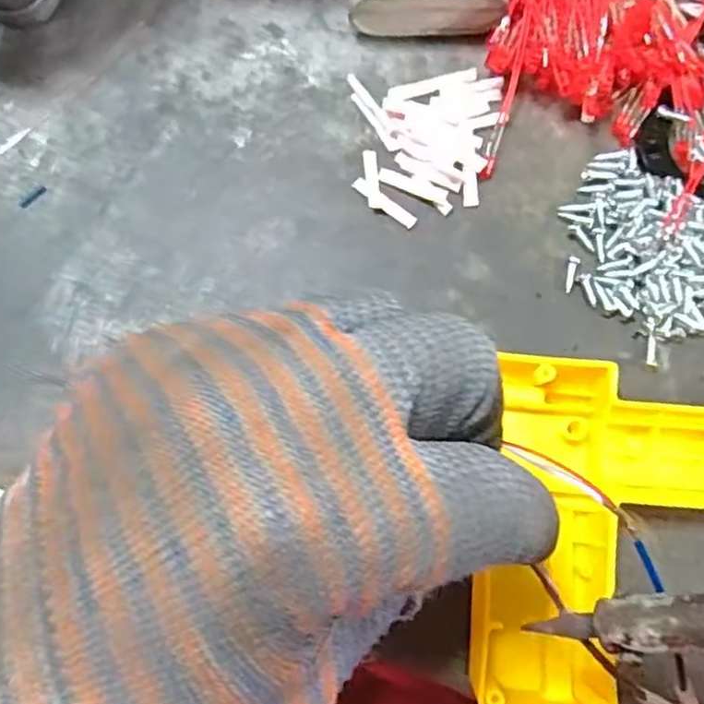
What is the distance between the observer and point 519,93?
28.3cm

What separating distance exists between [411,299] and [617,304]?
0.258 feet

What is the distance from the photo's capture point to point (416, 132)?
27.2cm

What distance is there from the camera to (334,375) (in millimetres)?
118

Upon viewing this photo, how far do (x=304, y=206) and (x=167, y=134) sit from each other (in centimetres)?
6.5

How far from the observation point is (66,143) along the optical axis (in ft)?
0.92

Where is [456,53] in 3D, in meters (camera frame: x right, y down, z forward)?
(0.044, -0.127, 0.288)

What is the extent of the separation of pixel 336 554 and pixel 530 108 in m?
0.24

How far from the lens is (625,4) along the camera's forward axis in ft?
0.86

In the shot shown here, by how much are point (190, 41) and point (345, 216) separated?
10.3 centimetres

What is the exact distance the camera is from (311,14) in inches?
11.46

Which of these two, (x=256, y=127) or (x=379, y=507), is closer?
(x=379, y=507)

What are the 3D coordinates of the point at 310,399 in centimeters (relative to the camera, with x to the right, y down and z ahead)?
(-0.7, 0.8, 11.3)

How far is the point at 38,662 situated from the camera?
0.349 feet

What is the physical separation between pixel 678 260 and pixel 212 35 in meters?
0.21

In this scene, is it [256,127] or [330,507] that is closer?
[330,507]

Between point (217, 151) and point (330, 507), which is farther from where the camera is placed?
point (217, 151)

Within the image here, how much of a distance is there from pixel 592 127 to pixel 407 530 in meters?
0.23

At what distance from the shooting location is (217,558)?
99mm

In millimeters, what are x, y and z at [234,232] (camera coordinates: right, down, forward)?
(-47, -47, 268)

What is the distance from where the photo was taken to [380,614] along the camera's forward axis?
139 millimetres
